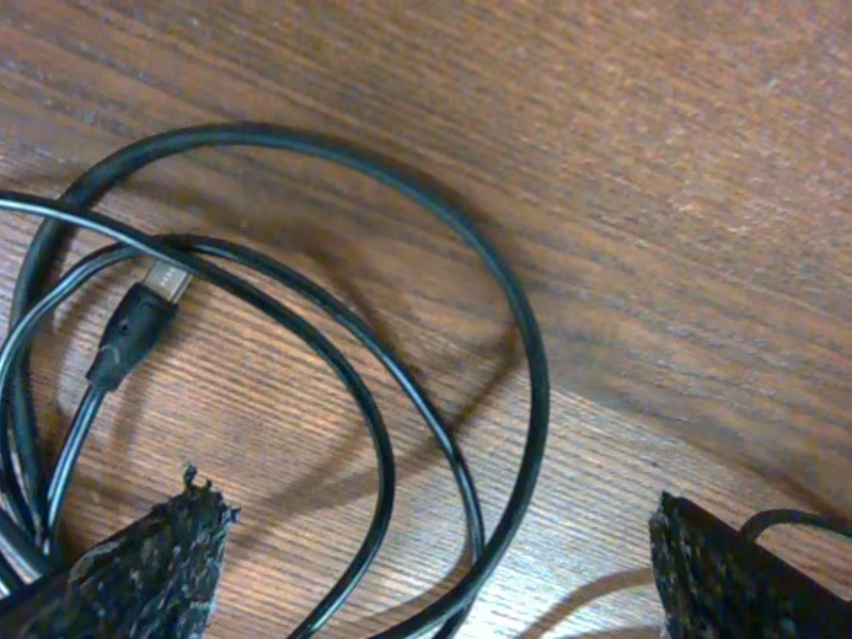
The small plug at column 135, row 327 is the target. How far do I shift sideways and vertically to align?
About 2.5 inches left and 0.8 inches up.
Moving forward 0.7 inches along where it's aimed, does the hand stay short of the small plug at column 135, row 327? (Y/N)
Y.
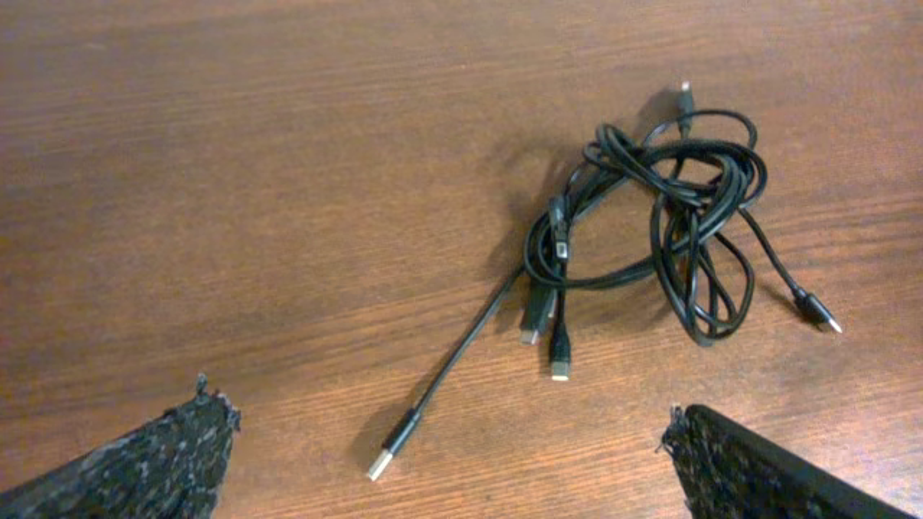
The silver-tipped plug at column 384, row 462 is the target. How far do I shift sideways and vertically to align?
About 1.3 inches left and 3.9 inches down.
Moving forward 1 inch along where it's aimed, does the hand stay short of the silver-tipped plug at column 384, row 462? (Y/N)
Y.
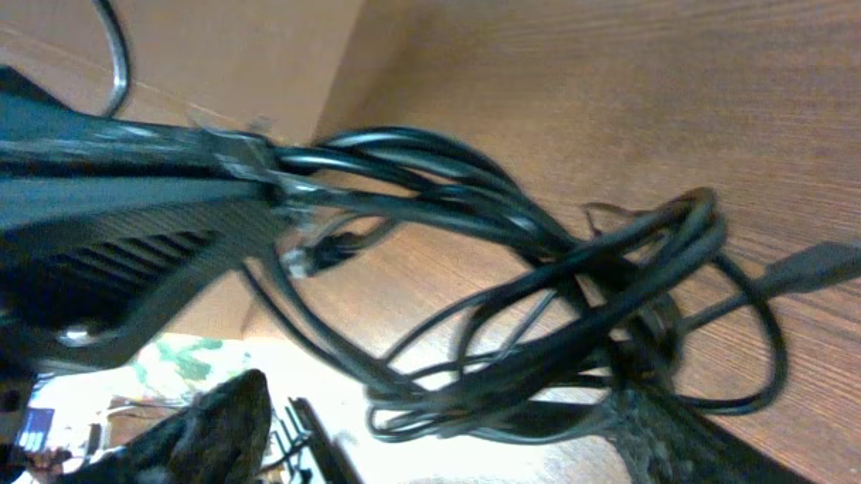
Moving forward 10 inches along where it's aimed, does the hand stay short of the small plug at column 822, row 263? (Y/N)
N.
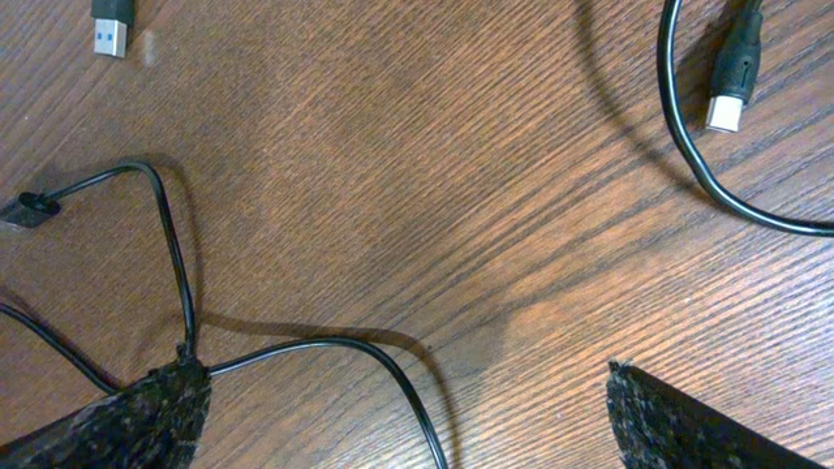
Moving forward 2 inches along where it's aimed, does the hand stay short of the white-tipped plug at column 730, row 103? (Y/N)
N.
